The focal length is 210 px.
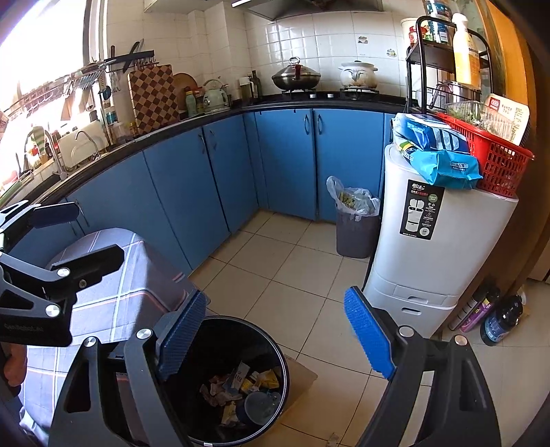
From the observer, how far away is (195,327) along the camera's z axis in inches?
3.81

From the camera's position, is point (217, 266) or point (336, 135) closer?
point (336, 135)

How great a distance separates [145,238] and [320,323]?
0.85 metres

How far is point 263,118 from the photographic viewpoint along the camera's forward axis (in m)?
1.12

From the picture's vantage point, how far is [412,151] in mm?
333

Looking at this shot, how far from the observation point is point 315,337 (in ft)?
2.59

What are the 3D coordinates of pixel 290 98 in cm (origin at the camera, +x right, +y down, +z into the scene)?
(10.1, -86.6, 116.2)

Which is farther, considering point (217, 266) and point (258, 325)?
point (217, 266)

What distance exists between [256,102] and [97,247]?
1548mm

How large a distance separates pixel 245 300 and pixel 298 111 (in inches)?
40.21

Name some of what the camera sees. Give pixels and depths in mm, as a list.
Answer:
- cup (261, 406): 344 mm
- wrappers (241, 382): 393 mm

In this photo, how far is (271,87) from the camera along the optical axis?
1.46 meters

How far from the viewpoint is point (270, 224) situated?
1.47 meters

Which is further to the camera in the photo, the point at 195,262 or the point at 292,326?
the point at 195,262

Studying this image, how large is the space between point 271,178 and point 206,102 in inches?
29.54

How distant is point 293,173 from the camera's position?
49.90 inches

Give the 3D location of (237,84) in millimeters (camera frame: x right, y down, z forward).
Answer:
(-296, -1161, 1332)

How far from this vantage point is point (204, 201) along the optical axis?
1.10 meters
